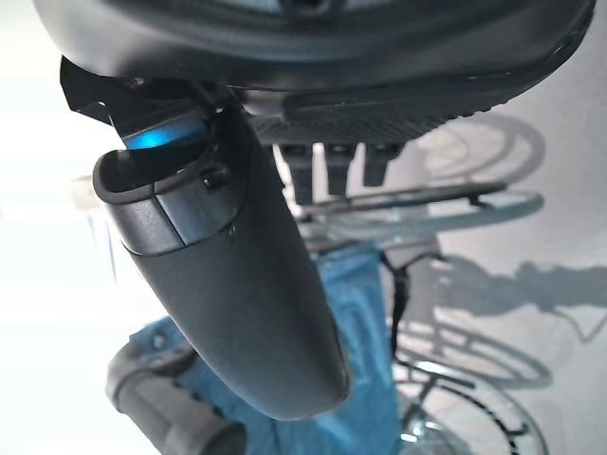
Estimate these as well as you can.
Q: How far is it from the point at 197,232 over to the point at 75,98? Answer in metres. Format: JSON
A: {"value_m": 0.040}
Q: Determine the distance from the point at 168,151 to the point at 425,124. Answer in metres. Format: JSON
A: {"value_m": 0.064}
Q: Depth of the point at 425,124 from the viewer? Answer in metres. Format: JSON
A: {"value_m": 0.073}
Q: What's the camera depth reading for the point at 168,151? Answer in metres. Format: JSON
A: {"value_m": 0.066}
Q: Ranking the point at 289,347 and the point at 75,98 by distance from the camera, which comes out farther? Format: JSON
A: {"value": "point at 289,347"}
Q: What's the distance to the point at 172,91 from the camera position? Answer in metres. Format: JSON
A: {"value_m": 0.064}
